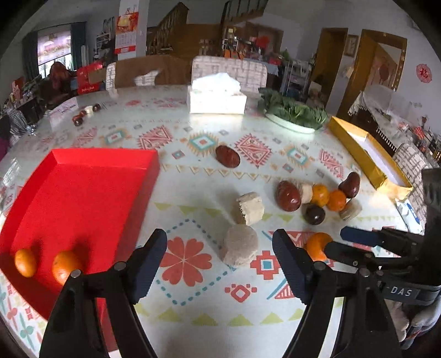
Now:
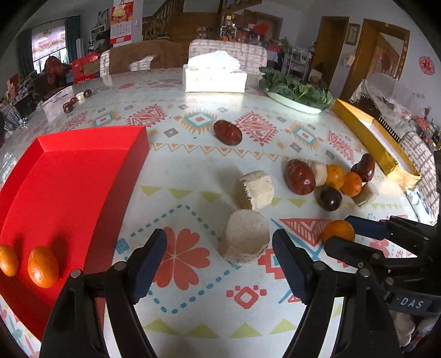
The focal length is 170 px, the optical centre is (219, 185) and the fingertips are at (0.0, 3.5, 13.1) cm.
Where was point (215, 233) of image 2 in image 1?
[216, 242]
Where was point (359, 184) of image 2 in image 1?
[343, 201]
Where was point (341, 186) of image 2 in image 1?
[326, 203]
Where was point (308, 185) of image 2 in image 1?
[294, 204]
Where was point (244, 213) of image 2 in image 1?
[239, 226]
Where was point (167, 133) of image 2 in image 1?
[174, 155]
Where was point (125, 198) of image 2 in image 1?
[141, 213]
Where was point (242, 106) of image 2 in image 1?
[241, 129]
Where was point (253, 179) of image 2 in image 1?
[247, 200]
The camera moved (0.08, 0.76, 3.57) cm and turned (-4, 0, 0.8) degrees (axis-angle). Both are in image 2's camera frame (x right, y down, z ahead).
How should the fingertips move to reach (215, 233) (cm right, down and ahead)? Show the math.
In image 1: (216, 242)
Lens distortion: small
Without the rotation = (216, 242) rotated by (4, 0, -0.8) degrees = (217, 229)
Disparity in y = 229 − 233 = -4 px, too small to triangulate
Estimated depth ≈ 13.7 cm
Right of the camera = (x − centre x) × depth ÷ focal length = (215 − 219) × 13.7 ÷ 170 = -0.3 cm
Down from the camera = (y − centre y) × depth ÷ focal length = (233 − 185) × 13.7 ÷ 170 = 3.9 cm
From the fingertips = (right, down, depth) − fingertips = (-0.3, 3.9, 13.7) − (0.0, 3.5, 13.1) = (-0.3, 0.4, 0.6) cm
If I closed now, would that point be between the fingertips? maybe
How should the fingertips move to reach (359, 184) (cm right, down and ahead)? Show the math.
In image 1: (343, 201)
Lens distortion: too large to triangulate
Estimated depth ≈ 16.2 cm
Right of the camera ≈ 17.7 cm
Down from the camera ≈ -0.1 cm
From the fingertips = (right, down, depth) − fingertips = (17.7, -0.1, 16.2) − (0.0, 3.5, 13.1) = (17.7, -3.6, 3.1) cm
If I closed now, would that point be between the fingertips? no
